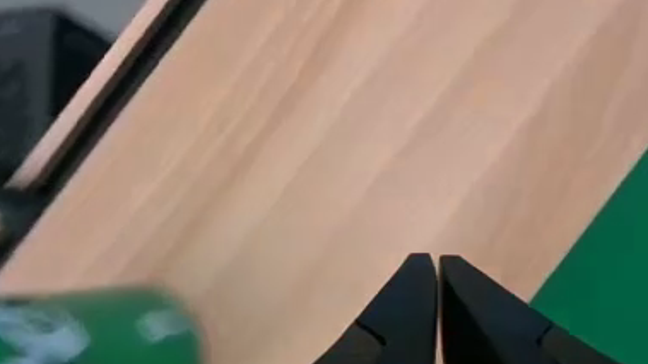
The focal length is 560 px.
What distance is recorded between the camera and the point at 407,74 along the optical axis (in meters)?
0.232

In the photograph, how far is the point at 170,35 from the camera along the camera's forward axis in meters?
0.298

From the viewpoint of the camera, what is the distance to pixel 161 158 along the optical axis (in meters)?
0.259

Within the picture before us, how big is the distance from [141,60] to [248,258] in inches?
5.15

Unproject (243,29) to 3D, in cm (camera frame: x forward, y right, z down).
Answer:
(25.4, -3.5, -6.8)

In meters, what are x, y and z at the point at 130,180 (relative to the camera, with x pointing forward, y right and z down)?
(0.262, -0.087, -0.001)

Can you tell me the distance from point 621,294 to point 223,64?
0.210 metres

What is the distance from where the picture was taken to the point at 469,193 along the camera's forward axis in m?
0.220

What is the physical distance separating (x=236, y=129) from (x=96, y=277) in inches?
3.68

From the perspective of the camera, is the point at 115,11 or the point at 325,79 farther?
the point at 115,11

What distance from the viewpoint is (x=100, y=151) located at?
10.54 inches

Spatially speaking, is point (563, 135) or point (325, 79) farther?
point (325, 79)

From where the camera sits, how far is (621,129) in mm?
206

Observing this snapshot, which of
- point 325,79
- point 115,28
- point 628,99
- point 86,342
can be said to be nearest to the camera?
point 86,342

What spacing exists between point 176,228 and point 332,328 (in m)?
0.083

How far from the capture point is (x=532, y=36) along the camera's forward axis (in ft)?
0.718

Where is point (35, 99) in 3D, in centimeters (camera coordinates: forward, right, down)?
(67.5, -33.1, -9.5)

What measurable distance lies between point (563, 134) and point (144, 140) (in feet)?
0.601

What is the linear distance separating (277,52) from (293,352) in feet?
0.426

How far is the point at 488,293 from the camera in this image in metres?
0.084

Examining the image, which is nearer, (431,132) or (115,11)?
(431,132)

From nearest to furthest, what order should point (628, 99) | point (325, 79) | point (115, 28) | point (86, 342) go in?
point (86, 342), point (628, 99), point (325, 79), point (115, 28)

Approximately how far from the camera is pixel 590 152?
8.21 inches
